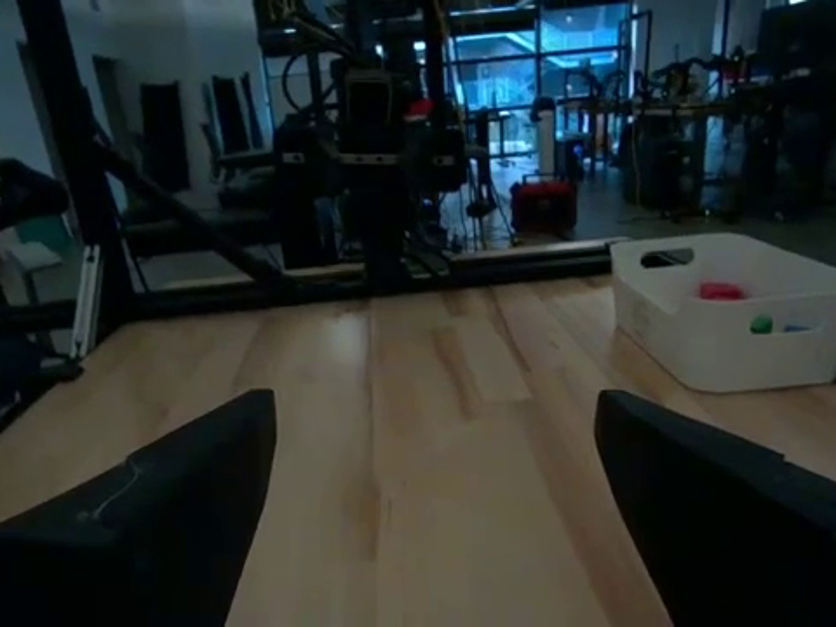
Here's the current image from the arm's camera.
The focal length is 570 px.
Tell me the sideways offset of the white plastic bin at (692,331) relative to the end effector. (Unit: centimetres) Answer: right 22.7
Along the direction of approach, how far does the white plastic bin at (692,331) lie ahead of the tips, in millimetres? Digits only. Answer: 312
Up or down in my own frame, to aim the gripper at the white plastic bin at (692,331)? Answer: down
